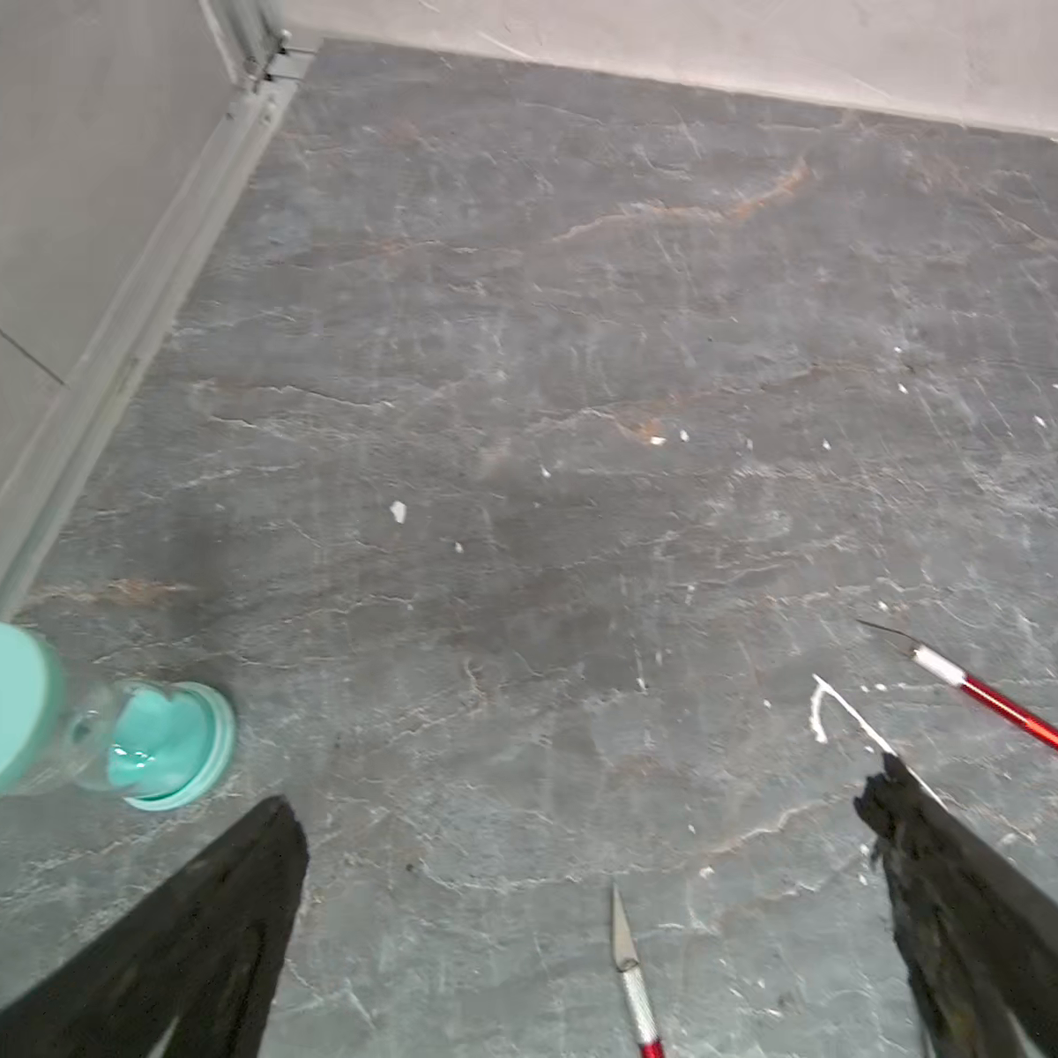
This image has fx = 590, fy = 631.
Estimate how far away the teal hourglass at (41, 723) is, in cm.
15.1
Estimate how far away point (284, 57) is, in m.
0.429
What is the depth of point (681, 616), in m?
0.263
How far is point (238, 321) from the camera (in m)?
0.323
